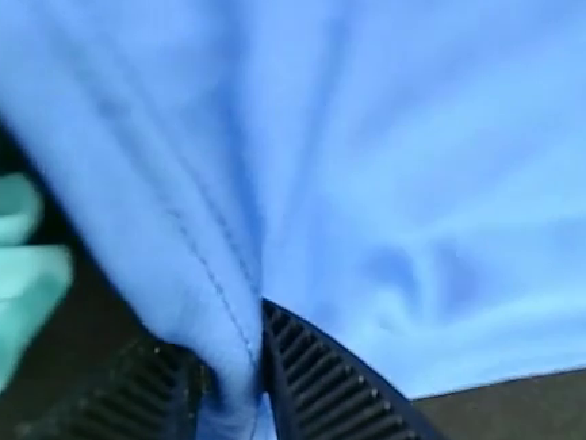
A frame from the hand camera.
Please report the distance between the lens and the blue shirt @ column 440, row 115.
137 mm
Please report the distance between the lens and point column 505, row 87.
139 mm
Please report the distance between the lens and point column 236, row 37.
123 mm
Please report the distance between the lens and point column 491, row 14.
133 mm
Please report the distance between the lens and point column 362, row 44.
128 mm
